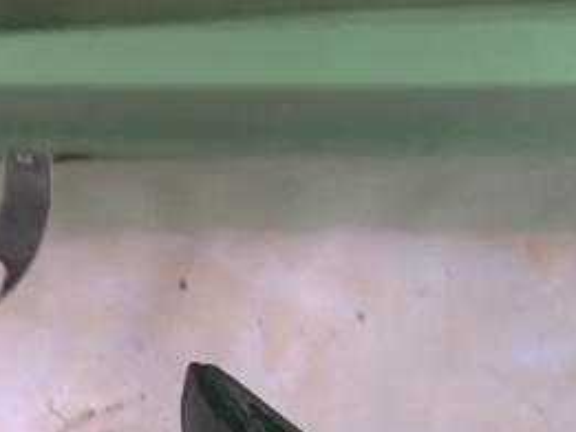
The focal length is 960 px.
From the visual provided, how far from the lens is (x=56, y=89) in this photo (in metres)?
0.110

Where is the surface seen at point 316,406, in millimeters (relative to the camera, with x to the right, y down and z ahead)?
(7, 52, 270)

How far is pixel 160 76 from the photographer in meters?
0.110

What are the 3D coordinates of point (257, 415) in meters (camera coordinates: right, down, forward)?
(-0.004, 0.025, 0.121)

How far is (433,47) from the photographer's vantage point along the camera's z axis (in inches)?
4.44

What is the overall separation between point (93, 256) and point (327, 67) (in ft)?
0.585

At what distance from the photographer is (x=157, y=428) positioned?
26.5cm

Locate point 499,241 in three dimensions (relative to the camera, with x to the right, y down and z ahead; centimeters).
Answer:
(5.6, 0.7, 28.6)

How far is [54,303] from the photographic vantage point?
272 mm

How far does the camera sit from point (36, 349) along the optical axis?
26.8 cm

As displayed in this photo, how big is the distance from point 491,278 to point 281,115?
6.85 inches

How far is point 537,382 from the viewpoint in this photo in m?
0.276

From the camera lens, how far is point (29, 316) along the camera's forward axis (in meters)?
0.271

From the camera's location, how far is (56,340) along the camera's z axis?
26.9 centimetres

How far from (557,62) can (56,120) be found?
0.058 m
